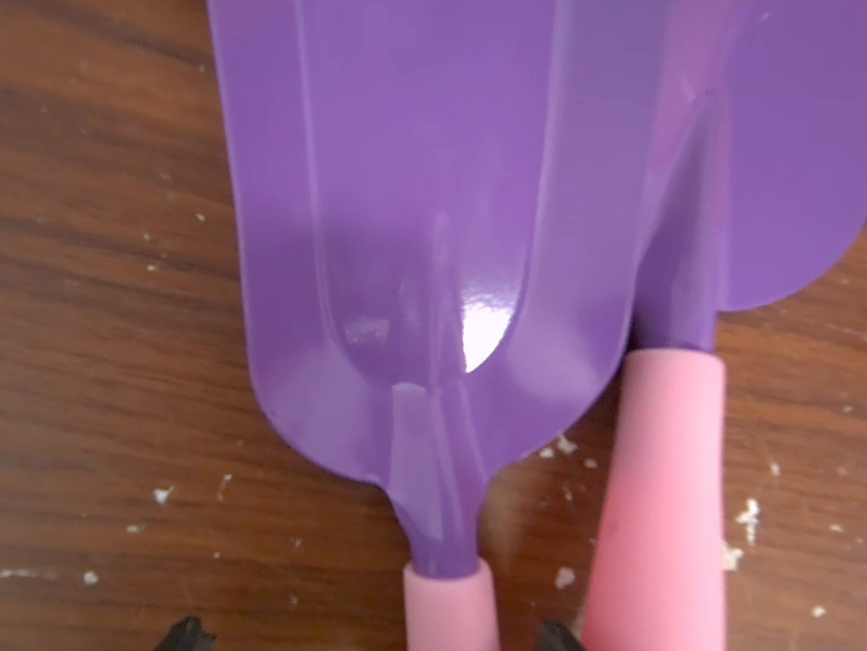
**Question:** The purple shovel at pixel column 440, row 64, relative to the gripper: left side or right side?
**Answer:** right

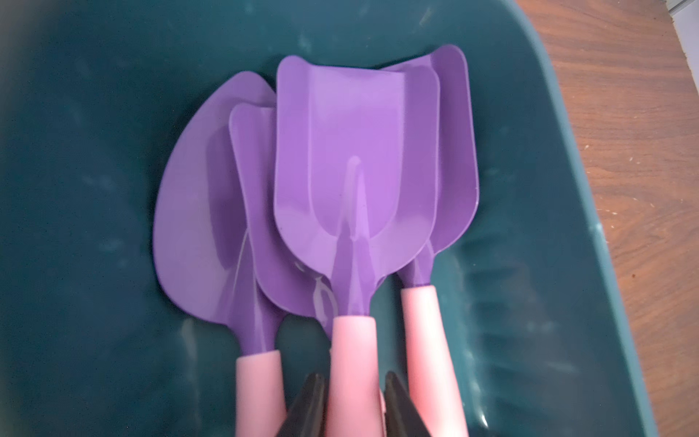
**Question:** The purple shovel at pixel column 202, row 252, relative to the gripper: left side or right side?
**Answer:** left

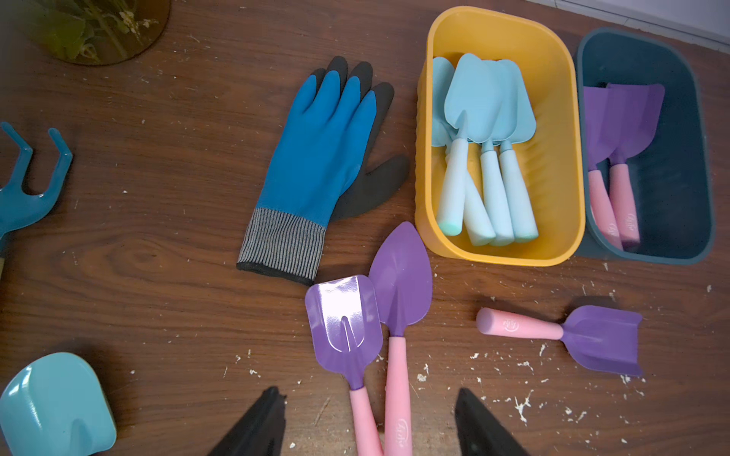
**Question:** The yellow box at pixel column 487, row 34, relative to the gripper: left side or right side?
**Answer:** right

